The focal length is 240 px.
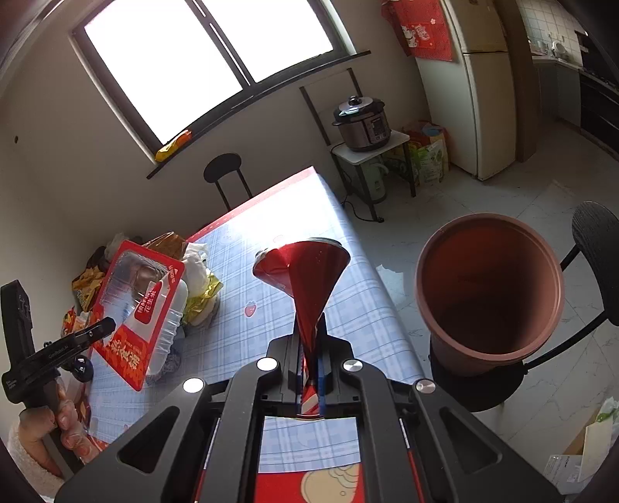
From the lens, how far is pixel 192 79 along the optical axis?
100.0 centimetres

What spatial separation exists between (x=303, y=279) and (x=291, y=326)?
25.8 centimetres

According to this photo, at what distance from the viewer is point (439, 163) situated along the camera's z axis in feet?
4.267

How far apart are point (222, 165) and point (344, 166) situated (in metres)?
0.753

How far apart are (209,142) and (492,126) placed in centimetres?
167.8

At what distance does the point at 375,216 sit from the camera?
1.381 meters

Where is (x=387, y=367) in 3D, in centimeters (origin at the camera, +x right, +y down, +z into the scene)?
(9.0, 12.5, 24.1)

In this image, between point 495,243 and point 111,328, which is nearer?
point 111,328

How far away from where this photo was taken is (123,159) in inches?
40.03

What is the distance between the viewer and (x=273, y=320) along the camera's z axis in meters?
0.359

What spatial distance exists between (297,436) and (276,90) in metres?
1.466

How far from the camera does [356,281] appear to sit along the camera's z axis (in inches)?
13.19

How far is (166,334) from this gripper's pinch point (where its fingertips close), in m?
0.153

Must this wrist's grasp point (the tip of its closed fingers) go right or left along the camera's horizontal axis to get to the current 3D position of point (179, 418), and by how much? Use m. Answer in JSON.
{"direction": "left", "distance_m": 0.038}

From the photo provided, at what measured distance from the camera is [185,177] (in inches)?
48.92

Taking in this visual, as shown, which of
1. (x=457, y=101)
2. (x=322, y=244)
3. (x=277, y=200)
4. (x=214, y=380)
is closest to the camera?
(x=322, y=244)

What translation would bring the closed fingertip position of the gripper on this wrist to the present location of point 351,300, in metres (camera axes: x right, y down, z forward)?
(0.058, 0.023, 0.191)

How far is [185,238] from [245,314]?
132.7 cm

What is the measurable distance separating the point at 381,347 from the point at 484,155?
1.458 metres

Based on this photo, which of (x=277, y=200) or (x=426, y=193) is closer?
(x=277, y=200)

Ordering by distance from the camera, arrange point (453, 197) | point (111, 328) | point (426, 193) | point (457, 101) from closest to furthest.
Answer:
point (111, 328)
point (457, 101)
point (453, 197)
point (426, 193)

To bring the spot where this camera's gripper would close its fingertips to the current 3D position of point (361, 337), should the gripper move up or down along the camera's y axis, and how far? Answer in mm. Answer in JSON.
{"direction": "down", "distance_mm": 64}

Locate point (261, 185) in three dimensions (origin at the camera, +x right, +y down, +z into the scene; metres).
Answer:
(-0.300, -0.458, 1.461)

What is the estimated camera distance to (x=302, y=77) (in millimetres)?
1090

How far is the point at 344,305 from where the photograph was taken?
32.2 centimetres

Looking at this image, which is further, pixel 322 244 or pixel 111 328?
pixel 111 328

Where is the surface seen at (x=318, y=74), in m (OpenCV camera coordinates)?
(0.064, -1.075, 1.101)
